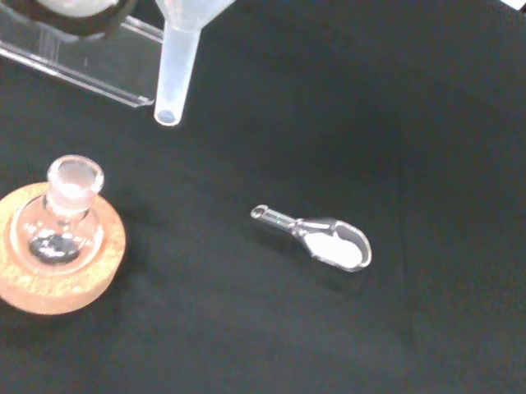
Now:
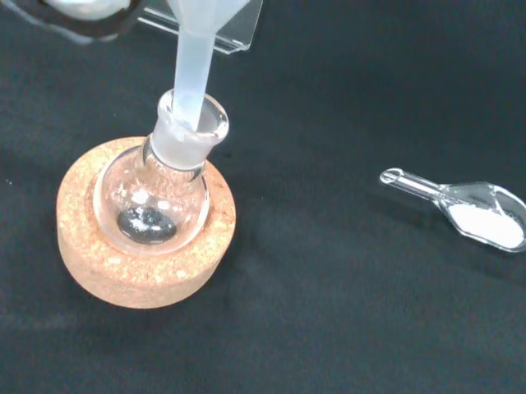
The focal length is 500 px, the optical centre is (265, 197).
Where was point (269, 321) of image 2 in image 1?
[149, 324]
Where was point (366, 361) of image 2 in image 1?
[223, 354]
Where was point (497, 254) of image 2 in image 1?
[342, 272]
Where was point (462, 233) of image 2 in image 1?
[313, 257]
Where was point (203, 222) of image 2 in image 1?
[97, 250]
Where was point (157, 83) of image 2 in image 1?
[72, 133]
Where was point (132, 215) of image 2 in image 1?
[41, 245]
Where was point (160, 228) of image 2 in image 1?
[62, 255]
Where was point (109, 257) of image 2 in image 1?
[21, 276]
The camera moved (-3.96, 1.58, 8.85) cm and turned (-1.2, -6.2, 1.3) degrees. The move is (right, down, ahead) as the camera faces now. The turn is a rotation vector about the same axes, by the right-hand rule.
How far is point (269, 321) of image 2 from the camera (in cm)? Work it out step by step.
Match in image 1: (149, 324)
Lens distortion: small
Corrected for the turn = (149, 324) rotated by (1.2, 6.2, -1.3) degrees = (208, 313)
Disparity in x = 208 − 269 = -61 px
Pixels from centre = 208 − 265 = -57 px
Depth = (focal length × move right − pixels from centre × move ahead) ÷ disparity = (500 × (-3.96) − (-57) × 8.85) ÷ (-61) = (-1980 − (-504.45)) ÷ (-61) = -1475.55 ÷ (-61) = 24.2 cm
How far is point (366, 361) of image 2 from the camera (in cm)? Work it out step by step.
Match in image 1: (223, 354)
Lens distortion: small
Corrected for the turn = (223, 354) rotated by (1.2, 6.2, -1.3) degrees = (281, 342)
Disparity in x = 281 − 366 = -85 px
Pixels from centre = 281 − 265 = 16 px
Depth = (focal length × move right − pixels from centre × move ahead) ÷ disparity = (500 × (-3.96) − 16 × 8.85) ÷ (-85) = (-1980 − 141.6) ÷ (-85) = -2121.6 ÷ (-85) = 25.0 cm
